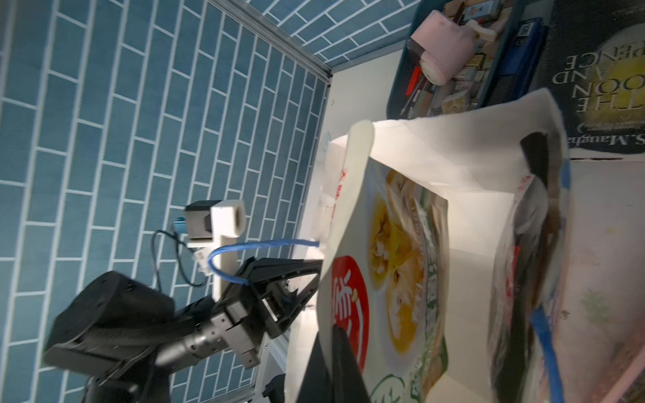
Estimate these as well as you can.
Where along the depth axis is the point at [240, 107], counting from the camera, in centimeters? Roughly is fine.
60 centimeters
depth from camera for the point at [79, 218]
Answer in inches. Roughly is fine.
17 inches
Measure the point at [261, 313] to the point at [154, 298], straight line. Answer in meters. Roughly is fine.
0.10 meters
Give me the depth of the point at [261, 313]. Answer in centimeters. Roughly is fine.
22 centimeters
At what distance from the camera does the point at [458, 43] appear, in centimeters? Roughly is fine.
34 centimeters
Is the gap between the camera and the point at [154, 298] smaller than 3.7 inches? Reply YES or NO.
NO
